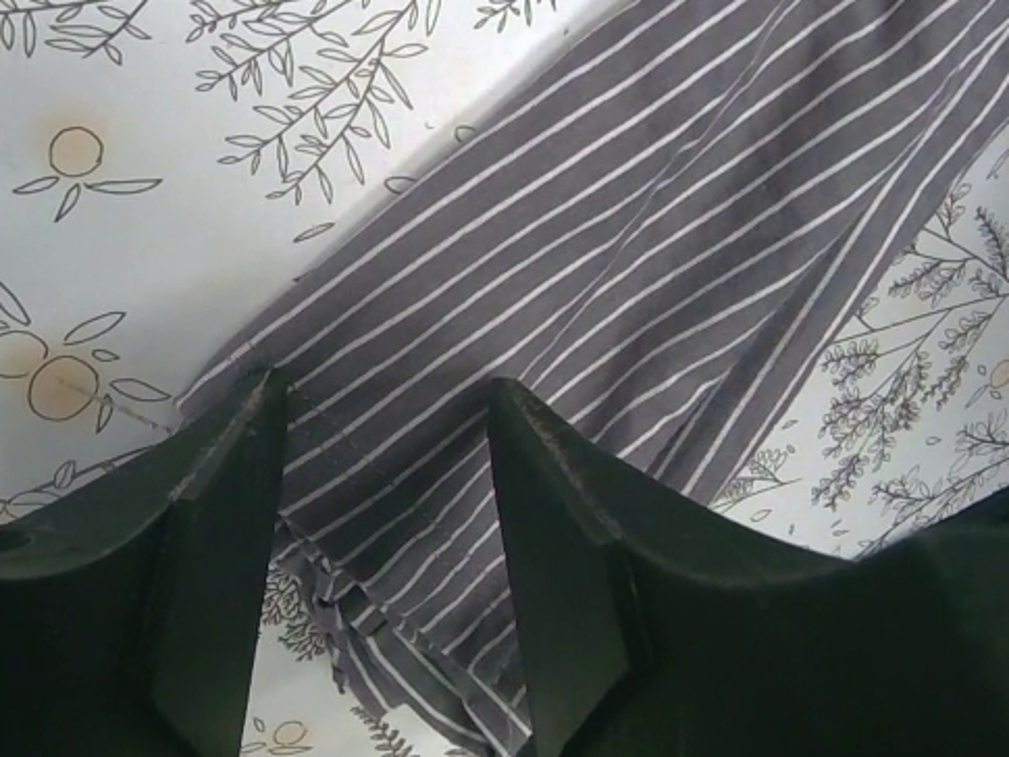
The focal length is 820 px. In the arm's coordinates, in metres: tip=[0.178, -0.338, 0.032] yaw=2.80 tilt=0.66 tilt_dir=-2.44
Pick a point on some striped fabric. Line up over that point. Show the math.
Striped fabric: at (650, 242)
Going straight down, the gripper lands at: (369, 378)
Error right in the image ~ 0.060 m
Error up in the image ~ 0.022 m
Image right, in the arm's axes = (cos(yaw), sin(yaw)) = (cos(2.80), sin(2.80)) = (-0.942, 0.335)
Image up, in the arm's axes = (-sin(yaw), cos(yaw)) = (-0.335, -0.942)
Move = error right * image right + error up * image up = 0.060 * (-0.942, 0.335) + 0.022 * (-0.335, -0.942) = (-0.064, -0.001) m
New position = tip + move = (0.178, -0.338) + (-0.064, -0.001) = (0.114, -0.339) m
Distance to move = sqrt((-0.064)**2 + (-0.001)**2) = 0.064 m
Already lined up (within 0.02 m)? 0.064 >= 0.02, so no
